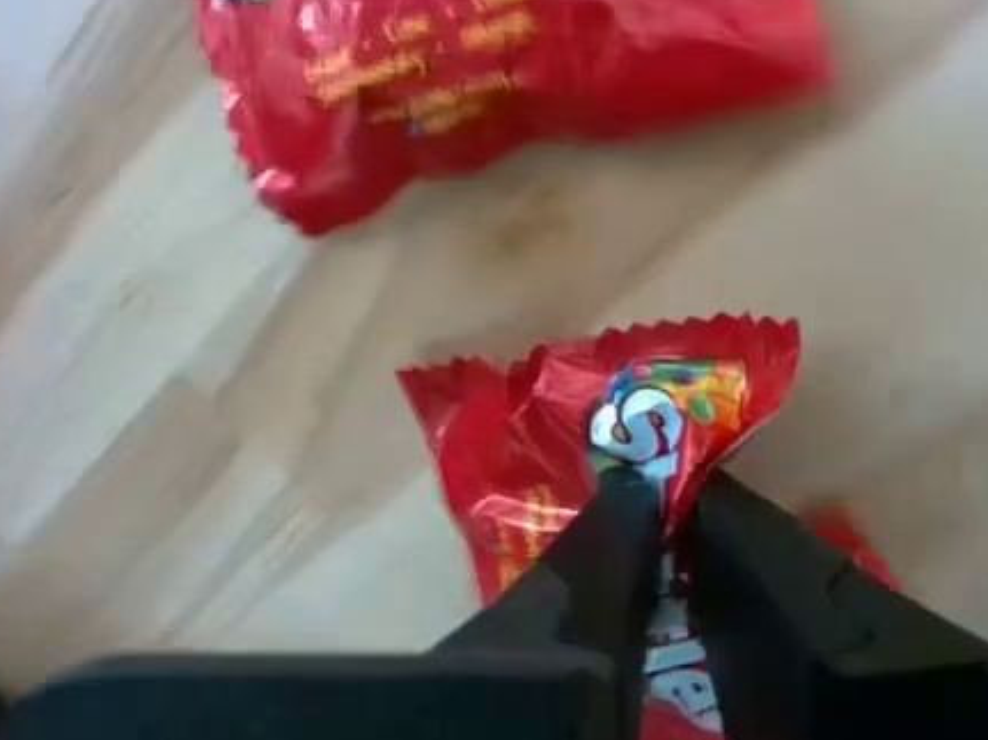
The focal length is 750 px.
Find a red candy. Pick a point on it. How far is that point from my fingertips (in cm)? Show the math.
Where the fingertips would meet: at (671, 499), depth ≈ 11.0 cm
Red candy: at (404, 60), depth ≈ 9.3 cm
Forward = object depth - fingertip depth = 9.3 - 11.0 = -1.7 cm
Right of the fingertips ≈ -3.5 cm
Down from the fingertips ≈ -5.8 cm
Straight-line distance = √(forward² + right² + down²) = √((-1.7)² + (-3.5)² + (-5.8)²) = 7.0 cm
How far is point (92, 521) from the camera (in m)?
0.149
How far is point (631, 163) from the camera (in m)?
0.103
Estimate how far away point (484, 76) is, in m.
0.093
